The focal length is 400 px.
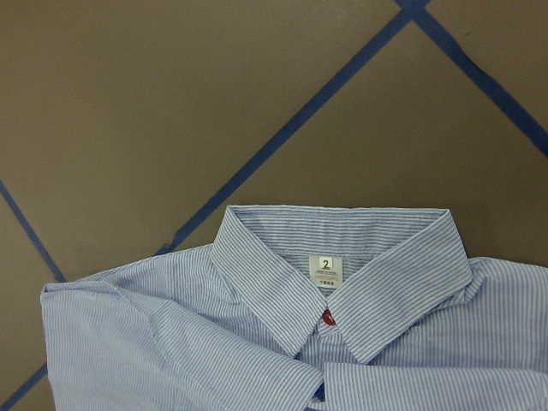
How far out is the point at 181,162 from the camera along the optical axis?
33.5 cm

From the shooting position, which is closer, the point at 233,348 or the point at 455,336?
the point at 455,336

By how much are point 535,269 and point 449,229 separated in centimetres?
5.7

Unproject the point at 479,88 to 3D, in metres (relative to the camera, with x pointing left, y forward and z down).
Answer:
(-0.131, 0.254, -0.074)

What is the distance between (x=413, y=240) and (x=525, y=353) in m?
0.10

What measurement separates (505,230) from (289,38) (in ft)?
0.66

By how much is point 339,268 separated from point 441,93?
0.14m

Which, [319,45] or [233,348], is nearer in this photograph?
[319,45]

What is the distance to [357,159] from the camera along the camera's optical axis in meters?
0.28

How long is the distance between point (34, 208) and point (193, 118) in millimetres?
208

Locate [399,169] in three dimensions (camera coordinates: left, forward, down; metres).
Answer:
(-0.087, 0.276, -0.024)

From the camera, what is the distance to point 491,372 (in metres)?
0.25

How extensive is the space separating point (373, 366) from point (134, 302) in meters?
0.21

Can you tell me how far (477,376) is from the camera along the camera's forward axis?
25.4 centimetres

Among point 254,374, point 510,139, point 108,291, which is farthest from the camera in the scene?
point 108,291

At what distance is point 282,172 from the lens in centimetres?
30.5

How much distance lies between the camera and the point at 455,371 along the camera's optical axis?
260 millimetres

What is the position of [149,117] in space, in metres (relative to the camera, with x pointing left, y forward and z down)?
(0.109, 0.345, -0.075)

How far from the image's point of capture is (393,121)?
0.901 feet

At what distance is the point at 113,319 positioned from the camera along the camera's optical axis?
1.199ft

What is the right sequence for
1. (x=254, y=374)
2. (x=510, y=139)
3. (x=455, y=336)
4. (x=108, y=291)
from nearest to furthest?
(x=510, y=139)
(x=455, y=336)
(x=254, y=374)
(x=108, y=291)

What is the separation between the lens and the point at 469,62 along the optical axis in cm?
25.5
